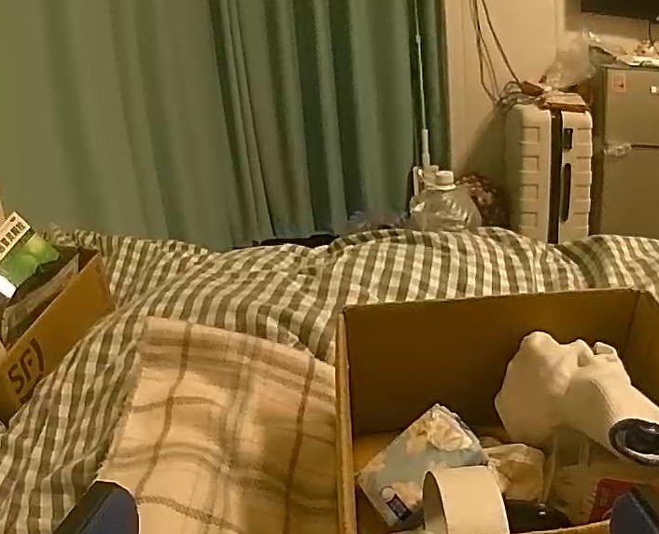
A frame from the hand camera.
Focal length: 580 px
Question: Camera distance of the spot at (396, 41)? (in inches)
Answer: around 89.2 in

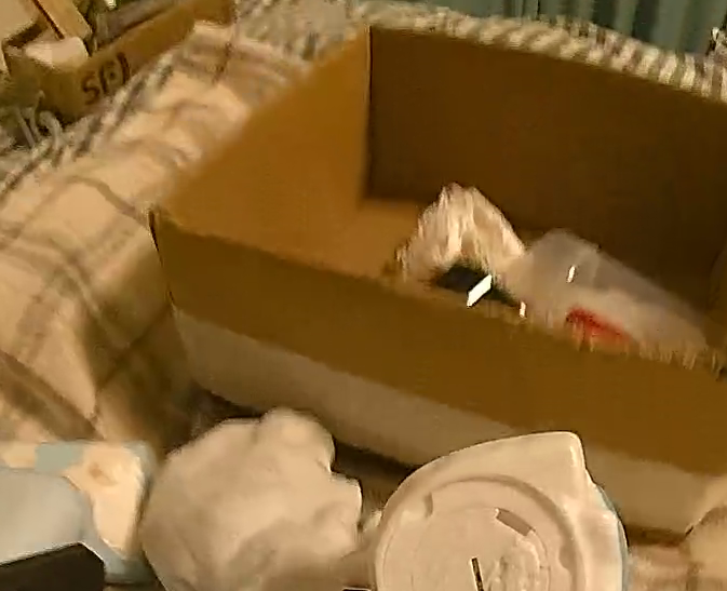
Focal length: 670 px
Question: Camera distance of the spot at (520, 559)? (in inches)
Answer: around 3.8 in

